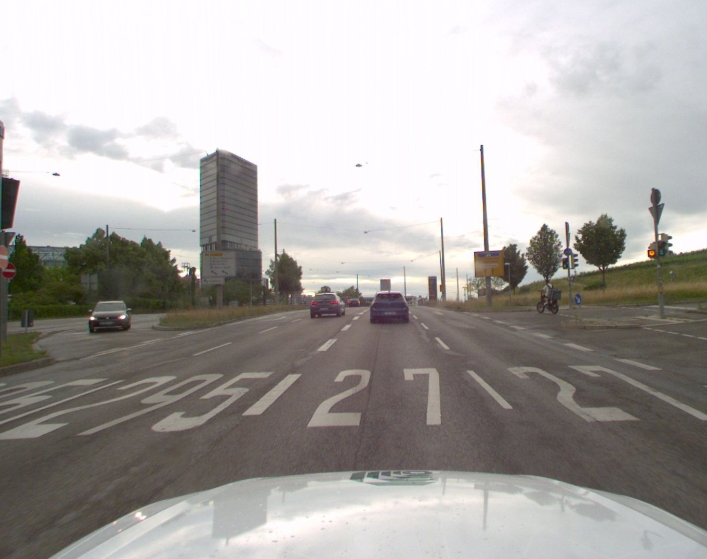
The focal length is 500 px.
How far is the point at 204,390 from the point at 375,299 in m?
13.7

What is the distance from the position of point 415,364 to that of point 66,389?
6.28 meters

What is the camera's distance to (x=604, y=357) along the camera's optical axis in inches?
400

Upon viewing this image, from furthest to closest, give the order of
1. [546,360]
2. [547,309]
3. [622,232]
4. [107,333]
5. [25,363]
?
[622,232]
[547,309]
[107,333]
[25,363]
[546,360]

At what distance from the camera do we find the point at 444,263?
6550 centimetres

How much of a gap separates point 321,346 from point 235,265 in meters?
23.5

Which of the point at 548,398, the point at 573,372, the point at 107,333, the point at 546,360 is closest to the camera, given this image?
the point at 548,398

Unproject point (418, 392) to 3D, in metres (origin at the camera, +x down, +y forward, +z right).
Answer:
(1.63, 7.36, 0.98)

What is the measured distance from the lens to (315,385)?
8061mm

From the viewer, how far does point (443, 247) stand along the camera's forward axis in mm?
65629

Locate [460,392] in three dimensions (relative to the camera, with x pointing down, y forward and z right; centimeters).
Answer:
(159, 713, 156)

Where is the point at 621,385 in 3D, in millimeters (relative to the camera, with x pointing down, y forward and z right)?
(1556, 7279, 4020)

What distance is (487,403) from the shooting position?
6422 millimetres

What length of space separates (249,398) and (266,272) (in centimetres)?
7149

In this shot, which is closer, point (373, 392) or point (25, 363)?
point (373, 392)

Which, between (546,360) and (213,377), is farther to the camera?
(546,360)

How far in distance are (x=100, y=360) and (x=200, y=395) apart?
23.3 ft

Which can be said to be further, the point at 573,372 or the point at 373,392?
the point at 573,372

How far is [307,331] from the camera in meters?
19.2

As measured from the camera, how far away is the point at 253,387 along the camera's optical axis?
27.1ft

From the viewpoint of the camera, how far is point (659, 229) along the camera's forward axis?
17.8 m

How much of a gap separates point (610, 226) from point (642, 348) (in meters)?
26.1

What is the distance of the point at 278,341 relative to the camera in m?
15.6
